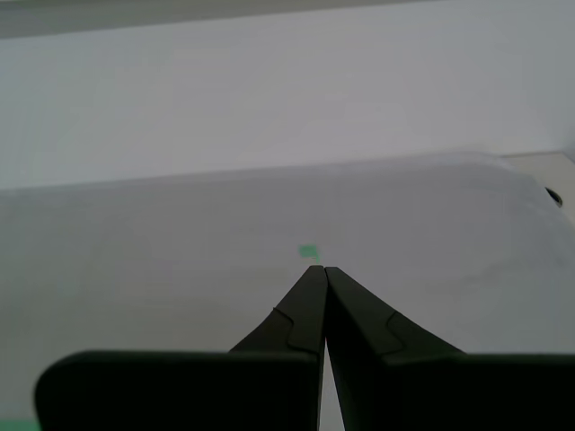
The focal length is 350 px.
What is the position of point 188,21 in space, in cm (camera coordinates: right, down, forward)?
(-13.1, -24.6, 43.3)

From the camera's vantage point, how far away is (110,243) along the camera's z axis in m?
0.49

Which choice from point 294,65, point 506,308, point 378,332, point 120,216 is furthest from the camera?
point 120,216

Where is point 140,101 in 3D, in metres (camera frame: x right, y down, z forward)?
(-0.221, -0.169, 0.502)

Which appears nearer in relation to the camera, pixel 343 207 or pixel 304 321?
pixel 304 321

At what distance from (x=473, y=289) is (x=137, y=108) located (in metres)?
0.51

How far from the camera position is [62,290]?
44.2 cm

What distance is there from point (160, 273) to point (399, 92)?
0.42 meters

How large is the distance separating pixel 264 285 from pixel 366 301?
1.167 feet

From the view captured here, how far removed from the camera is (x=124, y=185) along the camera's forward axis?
0.59 metres

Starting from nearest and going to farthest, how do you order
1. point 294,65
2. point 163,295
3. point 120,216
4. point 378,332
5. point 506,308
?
point 378,332 → point 506,308 → point 163,295 → point 294,65 → point 120,216

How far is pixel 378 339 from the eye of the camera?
2.42 inches

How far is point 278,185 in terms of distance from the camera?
55.7 centimetres

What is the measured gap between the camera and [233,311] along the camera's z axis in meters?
0.40

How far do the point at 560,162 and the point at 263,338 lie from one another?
658mm

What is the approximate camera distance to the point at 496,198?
499 millimetres

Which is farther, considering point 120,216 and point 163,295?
point 120,216

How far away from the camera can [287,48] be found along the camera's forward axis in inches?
18.10

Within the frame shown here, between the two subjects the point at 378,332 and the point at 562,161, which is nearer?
the point at 378,332

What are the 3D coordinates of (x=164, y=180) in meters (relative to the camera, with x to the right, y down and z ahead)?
(-0.216, -0.062, 0.587)

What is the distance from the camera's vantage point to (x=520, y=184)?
517mm

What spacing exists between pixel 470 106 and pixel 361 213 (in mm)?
234

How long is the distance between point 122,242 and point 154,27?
0.952 ft
